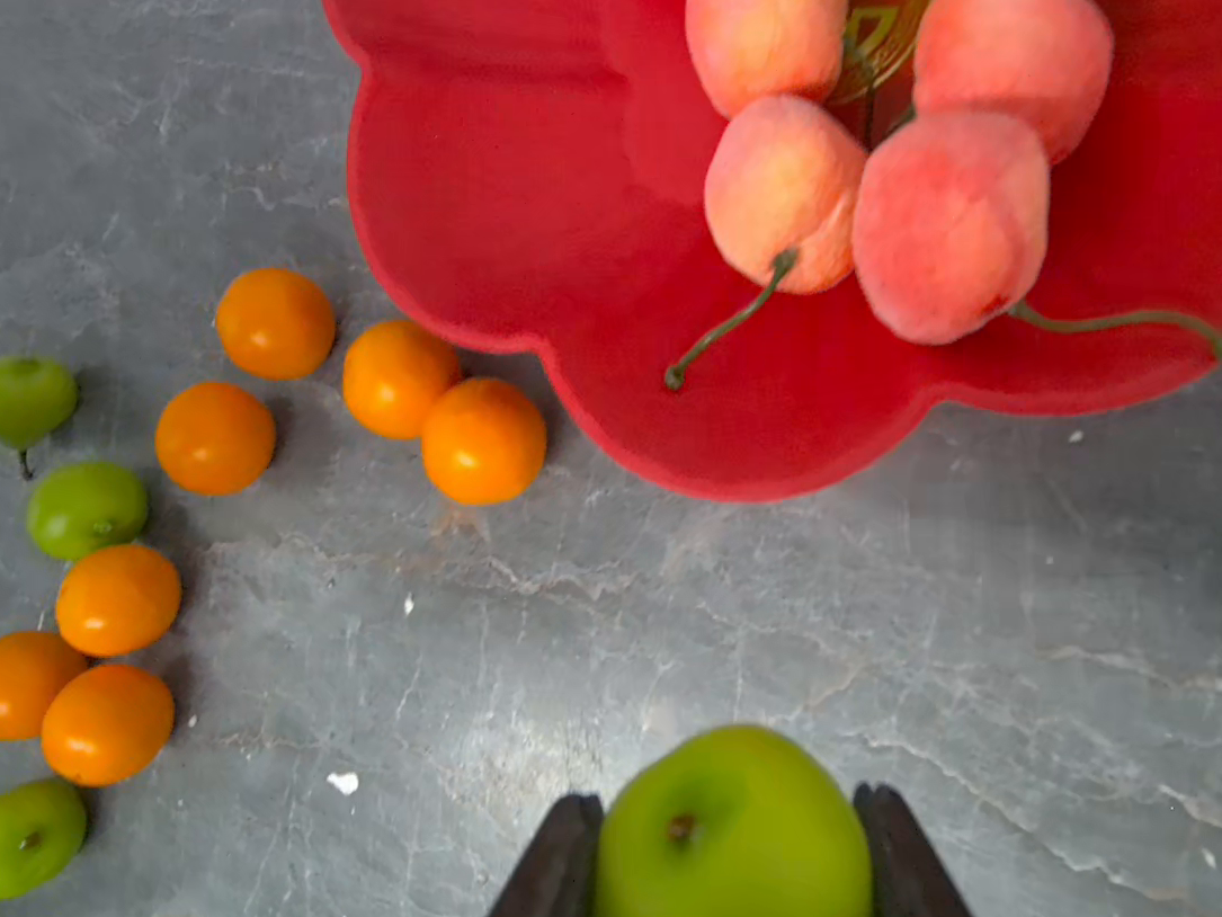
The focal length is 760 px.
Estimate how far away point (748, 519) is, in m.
0.203
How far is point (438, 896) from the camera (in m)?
0.218
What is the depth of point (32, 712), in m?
0.246
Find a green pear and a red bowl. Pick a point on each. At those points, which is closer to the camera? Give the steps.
Green pear: at (736, 877), depth ≈ 7.3 cm
Red bowl: at (533, 131), depth ≈ 21.2 cm
Compare the depths: 7.3 < 21.2
Closer: green pear
